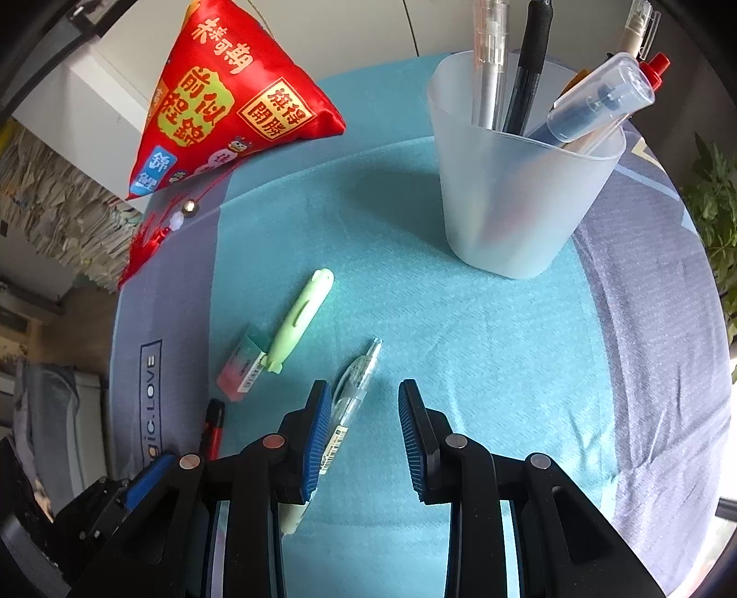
The depth of the frosted cup @ (521, 193) is 78 mm.
From where the picture was taken, the red triangular pouch @ (221, 106) is about 151 mm away.
The distance from the camera to the light green highlighter @ (300, 322) is 154 mm.
The pink-green eraser @ (242, 368) lies at a distance from the light green highlighter @ (300, 322) of about 48 mm.
